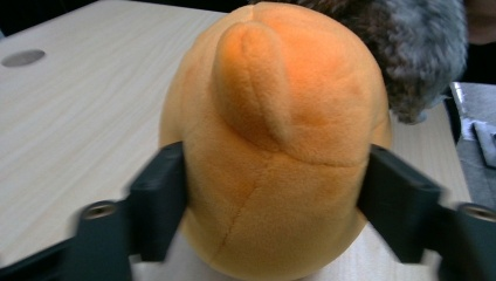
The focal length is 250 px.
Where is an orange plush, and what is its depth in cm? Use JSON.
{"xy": [275, 134], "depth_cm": 7.0}
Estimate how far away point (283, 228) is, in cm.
7.9
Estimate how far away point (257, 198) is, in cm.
7.5
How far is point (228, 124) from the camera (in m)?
0.074
